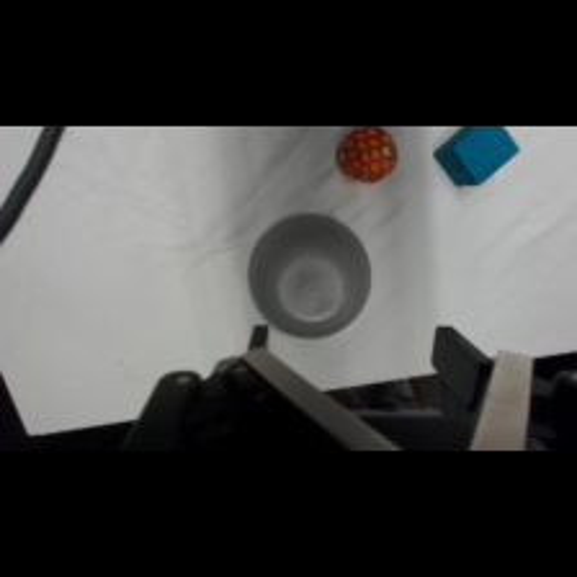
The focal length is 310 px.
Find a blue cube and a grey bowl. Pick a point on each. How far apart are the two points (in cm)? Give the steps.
Blue cube: at (472, 155), depth ≈ 35.7 cm
Grey bowl: at (310, 276), depth ≈ 41.5 cm
Difference across the image ≈ 22.8 cm
Depth difference = 41.5 - 35.7 = 5.8 cm
Straight-line distance = √(difference across the image² + depth difference²) = √(22.8² + 5.8²) = 23.5 cm
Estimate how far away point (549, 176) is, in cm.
41.6
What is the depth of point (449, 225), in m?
0.43
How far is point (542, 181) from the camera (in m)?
0.42
